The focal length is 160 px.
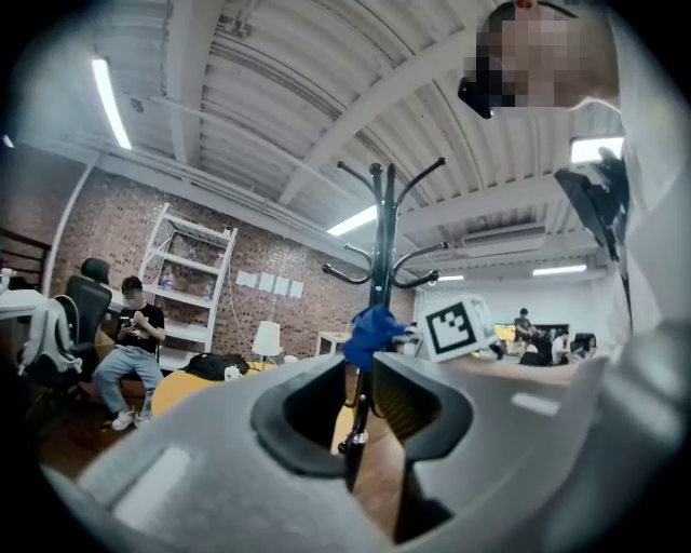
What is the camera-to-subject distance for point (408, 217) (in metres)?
2.304

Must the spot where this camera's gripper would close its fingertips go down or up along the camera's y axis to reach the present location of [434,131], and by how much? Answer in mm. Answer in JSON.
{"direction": "up", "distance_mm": 1326}

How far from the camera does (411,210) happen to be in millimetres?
2273

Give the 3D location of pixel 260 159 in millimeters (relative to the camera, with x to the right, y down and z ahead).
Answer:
(-1155, -1472, 1663)

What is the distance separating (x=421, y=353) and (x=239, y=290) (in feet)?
8.431

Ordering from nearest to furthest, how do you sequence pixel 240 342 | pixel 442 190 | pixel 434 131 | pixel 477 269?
pixel 434 131
pixel 442 190
pixel 240 342
pixel 477 269

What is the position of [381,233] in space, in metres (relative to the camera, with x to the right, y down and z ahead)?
(0.071, -0.095, 0.369)

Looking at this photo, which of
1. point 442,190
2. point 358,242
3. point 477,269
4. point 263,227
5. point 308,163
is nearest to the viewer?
point 308,163

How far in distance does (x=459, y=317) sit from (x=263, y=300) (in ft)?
8.643

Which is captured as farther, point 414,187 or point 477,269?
point 477,269

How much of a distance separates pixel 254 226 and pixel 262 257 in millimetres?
522

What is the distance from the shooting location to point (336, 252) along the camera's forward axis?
3.269 m

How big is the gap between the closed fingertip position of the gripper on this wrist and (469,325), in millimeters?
134

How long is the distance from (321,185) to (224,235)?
4.592 feet

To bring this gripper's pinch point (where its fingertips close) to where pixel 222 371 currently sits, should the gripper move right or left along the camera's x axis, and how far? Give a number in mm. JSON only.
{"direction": "left", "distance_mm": 700}

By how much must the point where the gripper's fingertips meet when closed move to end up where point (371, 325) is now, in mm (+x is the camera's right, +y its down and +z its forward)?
(25, 29, 143)

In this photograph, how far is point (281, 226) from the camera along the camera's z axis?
2.541 metres

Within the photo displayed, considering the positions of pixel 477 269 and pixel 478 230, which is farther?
pixel 477 269

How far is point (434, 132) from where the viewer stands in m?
1.078

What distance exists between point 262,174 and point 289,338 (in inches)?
101.45

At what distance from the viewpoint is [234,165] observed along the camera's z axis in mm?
1741

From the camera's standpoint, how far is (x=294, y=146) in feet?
4.831

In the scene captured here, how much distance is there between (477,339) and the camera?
14.6 centimetres

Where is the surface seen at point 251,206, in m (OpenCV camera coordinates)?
(-1.554, -1.050, 2.185)

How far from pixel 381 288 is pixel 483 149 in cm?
186.8

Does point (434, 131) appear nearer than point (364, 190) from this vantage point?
Yes

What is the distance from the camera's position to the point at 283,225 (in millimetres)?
2568
